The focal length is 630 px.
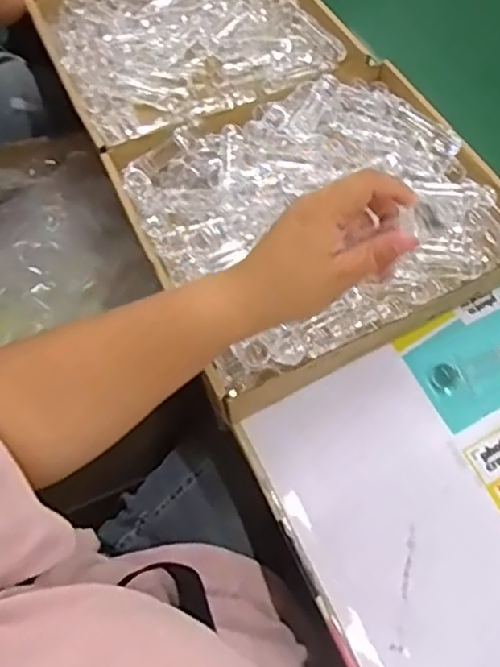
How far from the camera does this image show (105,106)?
2.183ft

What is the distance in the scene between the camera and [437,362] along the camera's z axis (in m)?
0.530

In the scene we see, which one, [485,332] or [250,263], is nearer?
[250,263]

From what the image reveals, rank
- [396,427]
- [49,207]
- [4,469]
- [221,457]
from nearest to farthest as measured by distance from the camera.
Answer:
[4,469] < [396,427] < [221,457] < [49,207]

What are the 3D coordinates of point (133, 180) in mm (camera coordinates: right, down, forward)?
(-106, -141, 578)

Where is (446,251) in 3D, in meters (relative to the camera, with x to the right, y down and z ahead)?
(0.172, -0.072, 0.532)

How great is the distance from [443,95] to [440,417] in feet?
2.272

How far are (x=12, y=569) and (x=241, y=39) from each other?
1.844 feet

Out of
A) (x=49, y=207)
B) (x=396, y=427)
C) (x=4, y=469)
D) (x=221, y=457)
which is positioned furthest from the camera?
(x=49, y=207)

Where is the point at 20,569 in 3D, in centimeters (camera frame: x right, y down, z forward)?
(-11.3, 11.5, 35.7)

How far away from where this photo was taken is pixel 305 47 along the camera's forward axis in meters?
0.676

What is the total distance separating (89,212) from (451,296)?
1.609ft

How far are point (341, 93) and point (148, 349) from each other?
1.110 ft

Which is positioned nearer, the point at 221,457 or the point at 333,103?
the point at 333,103

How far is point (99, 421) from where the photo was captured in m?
0.434

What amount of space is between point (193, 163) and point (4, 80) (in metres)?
0.520

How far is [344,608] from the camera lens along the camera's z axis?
46.6cm

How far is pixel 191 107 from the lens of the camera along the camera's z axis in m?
0.647

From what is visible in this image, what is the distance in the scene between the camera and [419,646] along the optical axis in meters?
0.450

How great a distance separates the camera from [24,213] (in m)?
0.842

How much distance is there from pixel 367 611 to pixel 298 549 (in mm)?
62

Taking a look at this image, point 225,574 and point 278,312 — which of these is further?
point 225,574

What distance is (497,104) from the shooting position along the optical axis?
0.940 meters
